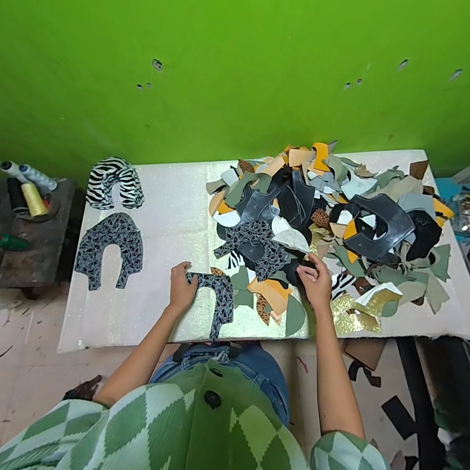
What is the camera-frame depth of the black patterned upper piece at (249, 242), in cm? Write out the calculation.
Edge pixels: (225, 228), (287, 262)
Actual size across the line of sight ~ 21.7 cm
Apparent size = sqrt((287 - 225)**2 + (262 - 228)**2) = 71 px
Focal length ~ 220 px
Distance = focal length * actual size / apparent size = 220 * 21.7 / 71 = 67.2 cm
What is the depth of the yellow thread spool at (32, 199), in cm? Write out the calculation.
Edge pixels: (28, 182), (40, 216)
Actual size across the line of sight ~ 11.7 cm
Apparent size = sqrt((40 - 28)**2 + (216 - 182)**2) = 36 px
Distance = focal length * actual size / apparent size = 220 * 11.7 / 36 = 71.5 cm
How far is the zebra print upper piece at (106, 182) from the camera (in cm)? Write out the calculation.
Edge pixels: (85, 196), (144, 196)
Actual size across the line of sight ~ 20.1 cm
Apparent size = 144 - 85 = 59 px
Distance = focal length * actual size / apparent size = 220 * 20.1 / 59 = 74.9 cm
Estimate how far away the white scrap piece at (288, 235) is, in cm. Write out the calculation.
Edge pixels: (271, 225), (309, 246)
Actual size across the line of sight ~ 12.5 cm
Apparent size = sqrt((309 - 271)**2 + (246 - 225)**2) = 43 px
Distance = focal length * actual size / apparent size = 220 * 12.5 / 43 = 64.0 cm
